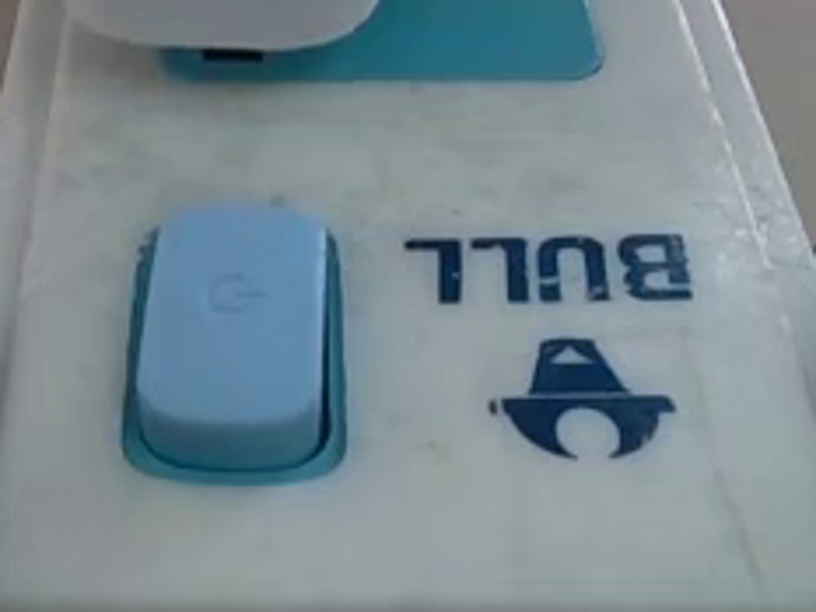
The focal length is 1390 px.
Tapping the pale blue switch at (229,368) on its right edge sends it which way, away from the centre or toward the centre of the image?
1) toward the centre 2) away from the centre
2)
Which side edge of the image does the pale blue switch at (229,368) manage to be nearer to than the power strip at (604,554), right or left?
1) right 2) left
2)
